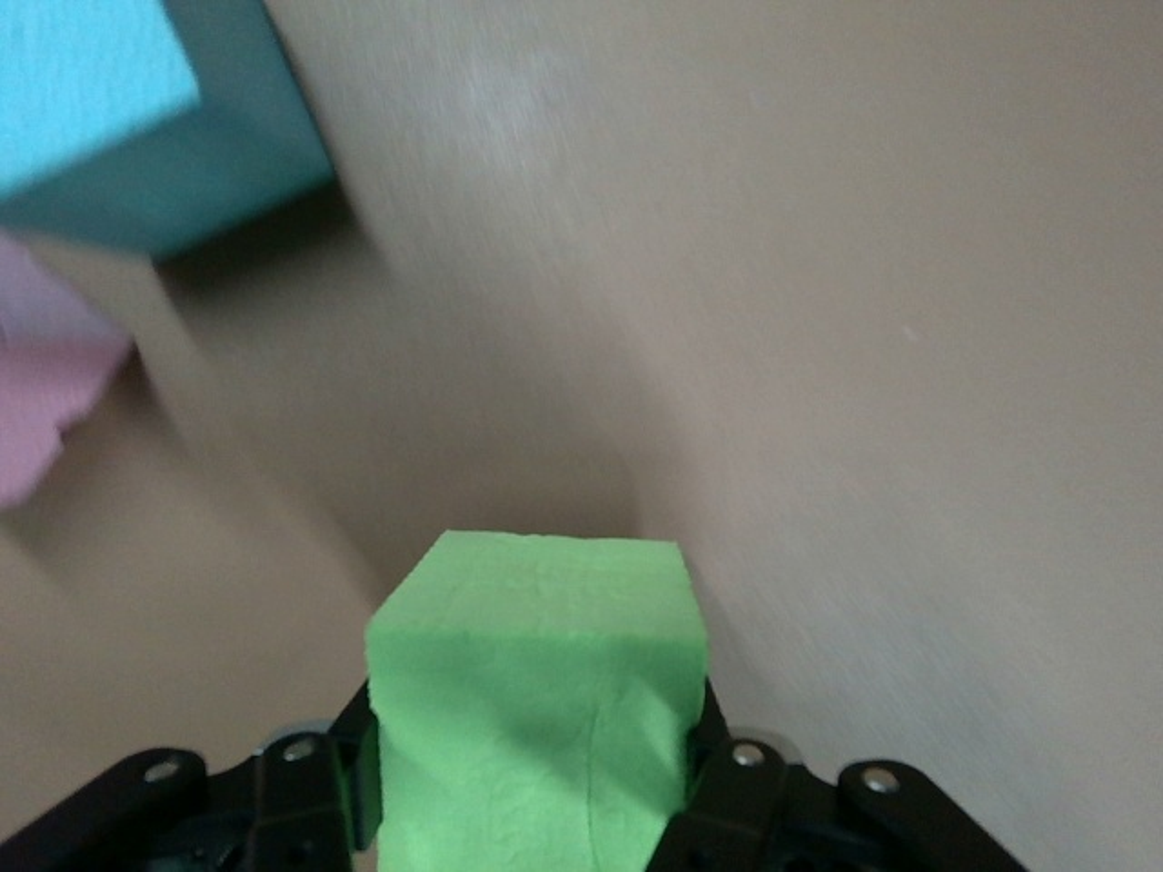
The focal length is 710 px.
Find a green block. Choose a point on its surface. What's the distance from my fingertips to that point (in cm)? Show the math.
Where the fingertips would meet: at (542, 709), depth ≈ 16.4 cm
Green block: at (538, 662), depth ≈ 11.9 cm
Forward = object depth − fingertip depth = 11.9 − 16.4 = -4.5 cm
Right of the fingertips ≈ 0.2 cm
Down from the fingertips ≈ -2.5 cm
Total distance = √(forward² + right² + down²) = √((-4.5)² + 0.2² + (-2.5)²) = 5.2 cm
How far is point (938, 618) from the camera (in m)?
0.194
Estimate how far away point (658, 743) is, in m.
0.121
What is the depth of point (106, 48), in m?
0.127
